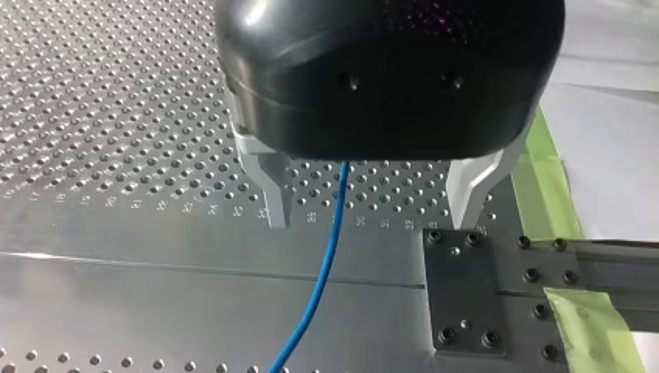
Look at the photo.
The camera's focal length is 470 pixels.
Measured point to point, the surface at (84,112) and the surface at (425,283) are 339 millimeters apart.
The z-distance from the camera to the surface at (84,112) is 435 millimeters.
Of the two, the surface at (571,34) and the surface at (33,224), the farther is the surface at (571,34).
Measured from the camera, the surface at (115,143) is 416 millimeters away.
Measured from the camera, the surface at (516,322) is 338 millimeters away.
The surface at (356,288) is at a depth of 345 millimeters.
